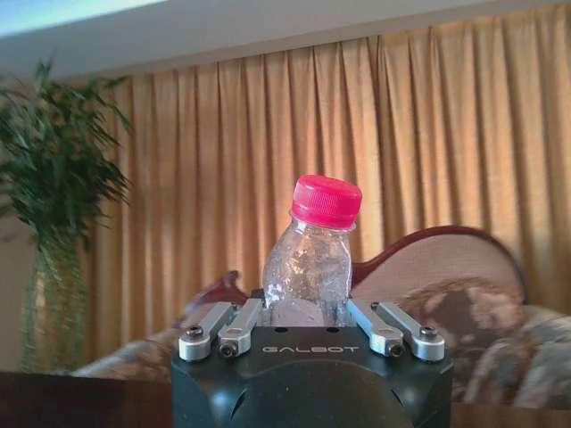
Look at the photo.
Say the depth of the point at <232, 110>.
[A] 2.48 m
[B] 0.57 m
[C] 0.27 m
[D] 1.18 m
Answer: A
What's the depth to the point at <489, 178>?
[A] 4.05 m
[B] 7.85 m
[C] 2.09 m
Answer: C
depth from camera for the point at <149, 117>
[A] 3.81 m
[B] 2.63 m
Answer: B
